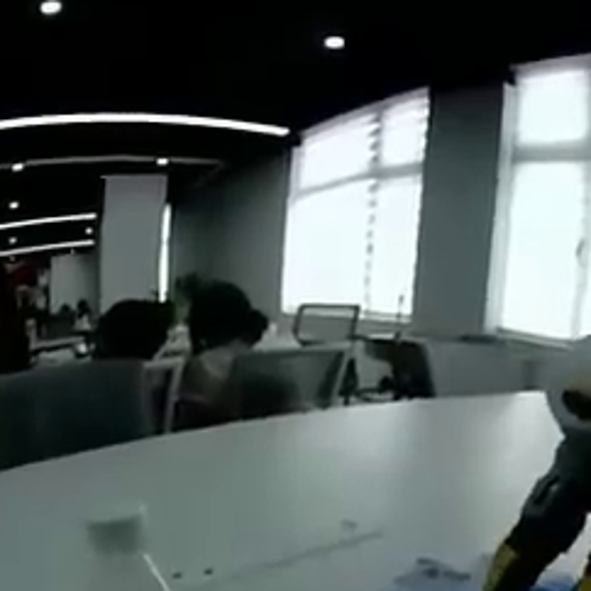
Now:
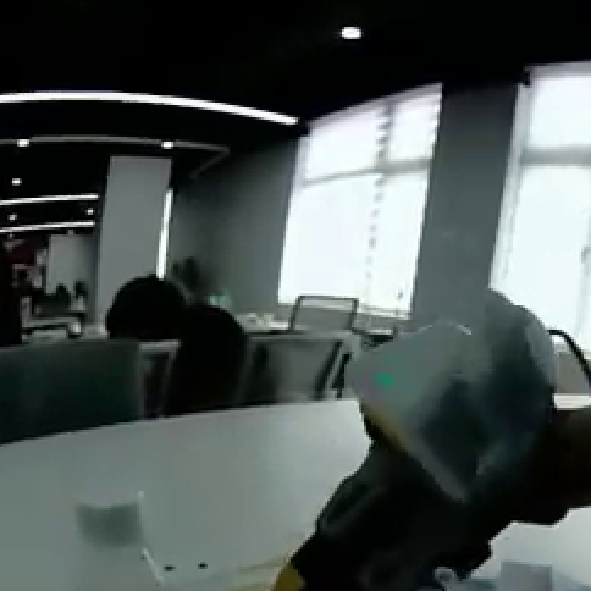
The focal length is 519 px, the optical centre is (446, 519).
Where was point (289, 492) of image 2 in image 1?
[296, 498]
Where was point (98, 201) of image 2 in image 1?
[97, 220]
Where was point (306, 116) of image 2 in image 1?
[297, 126]
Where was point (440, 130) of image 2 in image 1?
[430, 133]
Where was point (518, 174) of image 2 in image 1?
[510, 173]
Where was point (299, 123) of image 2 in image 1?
[291, 133]
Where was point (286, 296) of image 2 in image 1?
[289, 306]
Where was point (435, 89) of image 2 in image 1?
[423, 92]
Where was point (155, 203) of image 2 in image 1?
[153, 220]
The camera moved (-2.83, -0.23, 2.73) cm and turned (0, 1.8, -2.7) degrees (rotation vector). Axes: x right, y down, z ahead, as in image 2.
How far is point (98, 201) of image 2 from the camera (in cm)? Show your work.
In image 1: (97, 220)
Lens distortion: too large to triangulate
Depth ≈ 358.2 cm
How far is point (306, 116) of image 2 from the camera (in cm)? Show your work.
In image 1: (297, 126)
Lens distortion: too large to triangulate
Depth ≈ 336.9 cm
